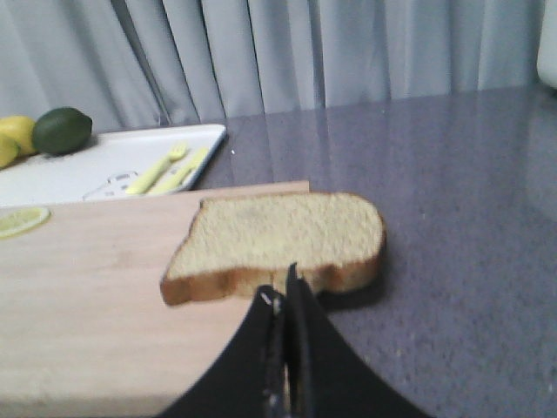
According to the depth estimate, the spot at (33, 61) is 75.0cm from the camera.
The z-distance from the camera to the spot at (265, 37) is 70.7cm.
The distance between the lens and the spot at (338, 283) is 25.6cm.
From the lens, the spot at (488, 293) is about 26.4cm away.
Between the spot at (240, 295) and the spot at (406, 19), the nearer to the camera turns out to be the spot at (240, 295).
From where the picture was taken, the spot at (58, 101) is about 78.2cm away.
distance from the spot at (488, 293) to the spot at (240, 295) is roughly 15.2cm
